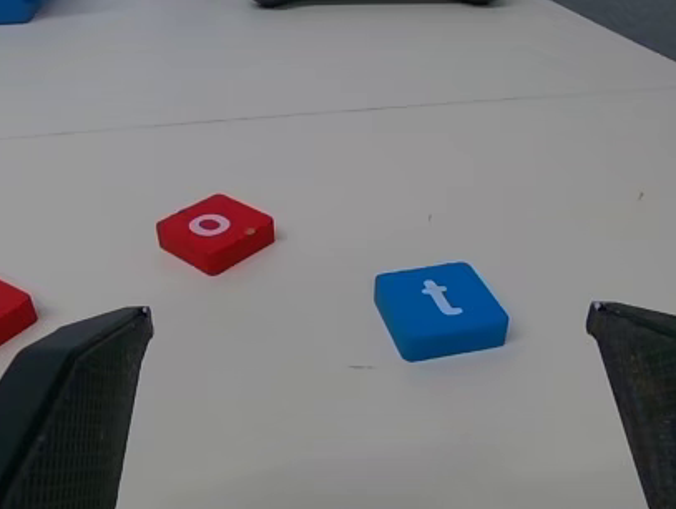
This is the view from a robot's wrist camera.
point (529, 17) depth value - 20.5 inches
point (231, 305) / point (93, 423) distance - 5.2 inches
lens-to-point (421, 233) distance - 9.6 inches
